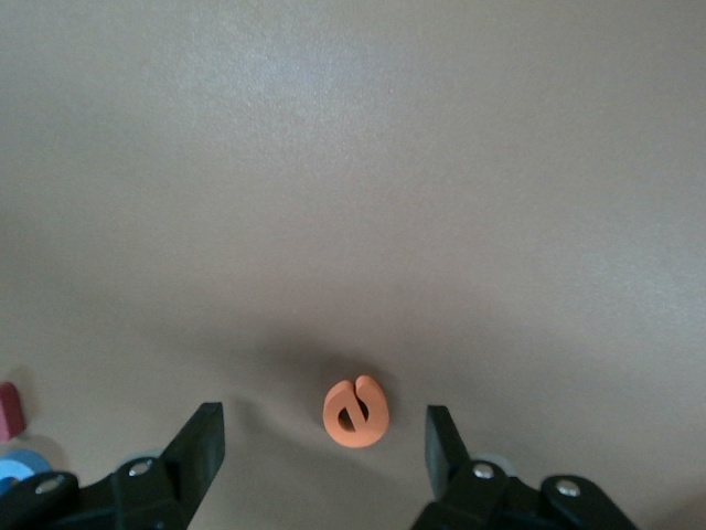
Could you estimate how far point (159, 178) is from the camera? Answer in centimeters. roughly 16.3 centimeters
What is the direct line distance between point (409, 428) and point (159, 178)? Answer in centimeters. roughly 14.0 centimeters
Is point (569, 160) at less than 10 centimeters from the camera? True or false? false
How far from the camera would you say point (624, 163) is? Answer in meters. roughly 0.162 meters
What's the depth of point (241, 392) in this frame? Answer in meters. roughly 0.173 meters
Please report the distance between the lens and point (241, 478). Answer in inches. roughly 7.0 inches
